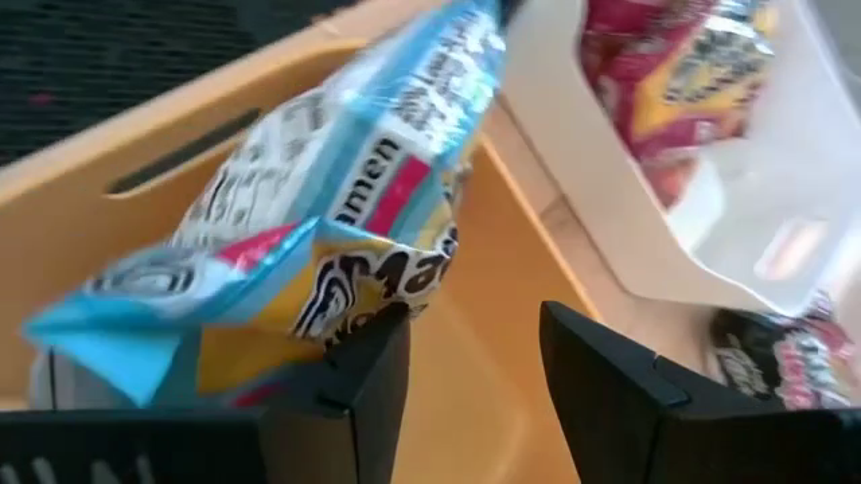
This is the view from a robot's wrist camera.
1. How do I reposition the tool tip sideways and up or down so it's aimed at the dark red-black Maruchan packet seen at [784, 355]? Tell me briefly.
189 mm right and 87 mm down.
2. How far forward until the jaws are level with the dark red-black Maruchan packet seen at [784, 355]? Tell me briefly.
113 mm in the pointing direction.
